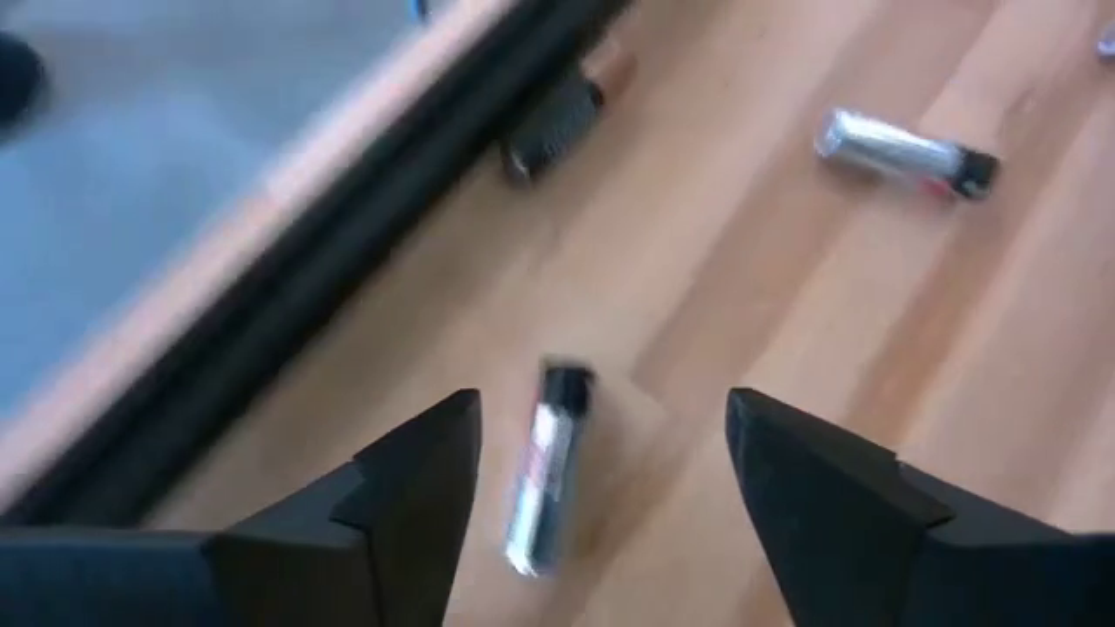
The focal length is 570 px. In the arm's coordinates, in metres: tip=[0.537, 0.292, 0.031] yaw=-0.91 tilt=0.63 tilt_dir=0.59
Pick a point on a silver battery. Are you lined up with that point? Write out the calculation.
Silver battery: pixel (544, 469)
Spot straight below the gripper: (596, 431)
Offset right in the image ≈ -0.014 m
Offset up in the image ≈ -0.010 m
Image right, in the arm's axes = (cos(yaw), sin(yaw)) = (cos(-0.91), sin(-0.91)) = (0.614, -0.790)
Image up, in the arm's axes = (-sin(yaw), cos(yaw)) = (0.790, 0.614)
Move = offset right · image right + offset up · image up = -0.014 · (0.614, -0.790) + (-0.010) · (0.790, 0.614) = (-0.016, 0.005) m
Goal = tip + move = (0.537, 0.292) + (-0.016, 0.005) = (0.521, 0.297) m
Distance to move = √((-0.016)² + 0.005²) = 0.017 m
Lined up (within 0.02 m)? 0.017 < 0.02, so yes
